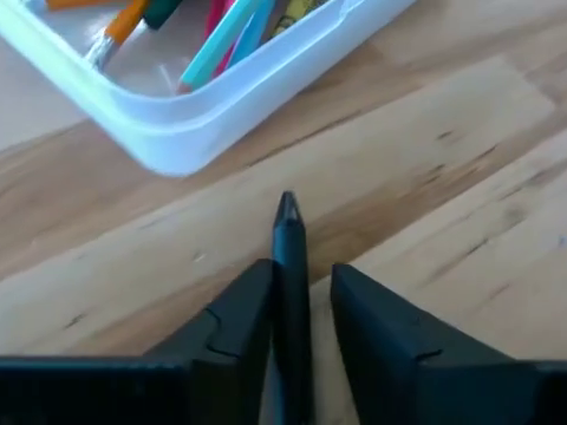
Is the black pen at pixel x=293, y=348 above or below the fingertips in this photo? Below
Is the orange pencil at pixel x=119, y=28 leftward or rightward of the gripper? Left
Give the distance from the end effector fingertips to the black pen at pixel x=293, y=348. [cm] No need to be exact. 4cm
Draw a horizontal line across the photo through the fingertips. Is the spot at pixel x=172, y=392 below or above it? Below
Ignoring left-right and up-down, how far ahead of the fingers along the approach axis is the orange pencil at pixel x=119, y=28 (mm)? 9mm
